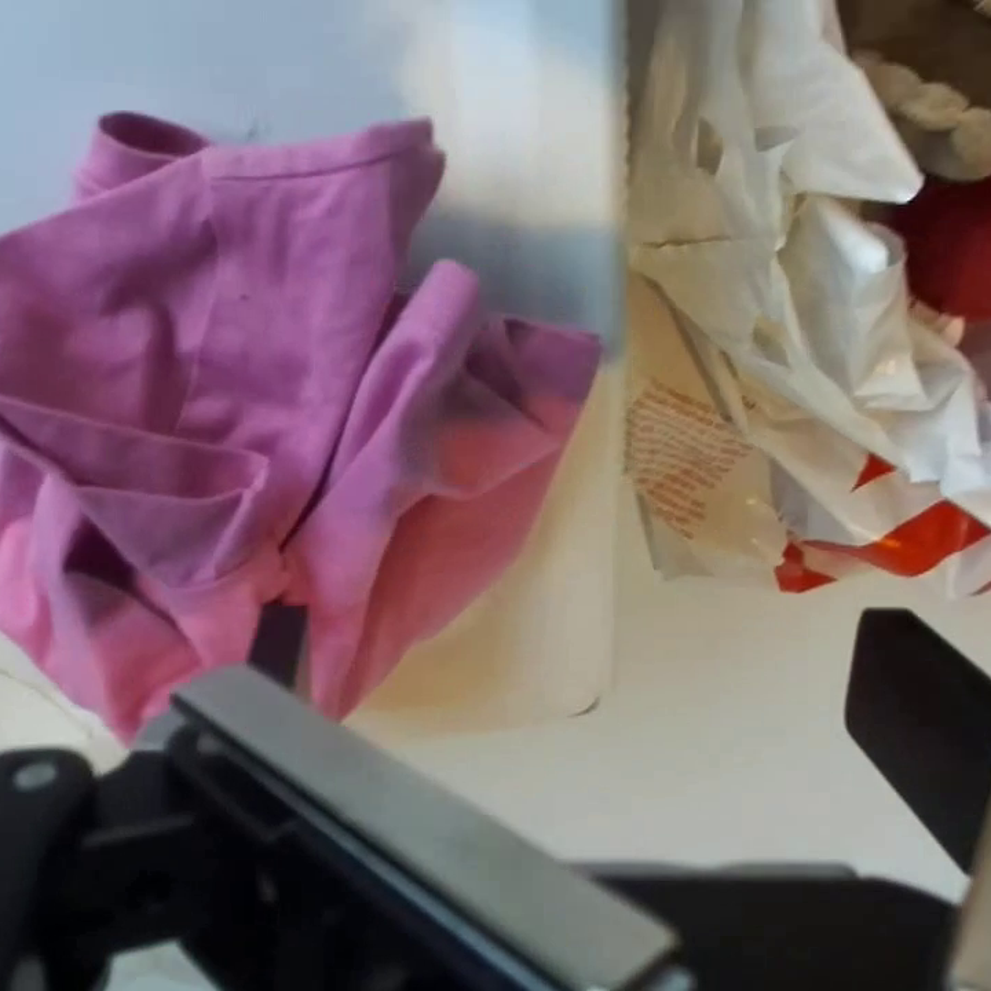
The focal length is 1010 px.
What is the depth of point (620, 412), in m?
0.31
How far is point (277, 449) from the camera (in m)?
0.25
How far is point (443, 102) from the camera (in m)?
0.26
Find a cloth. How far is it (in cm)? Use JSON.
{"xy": [282, 428], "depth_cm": 25.2}
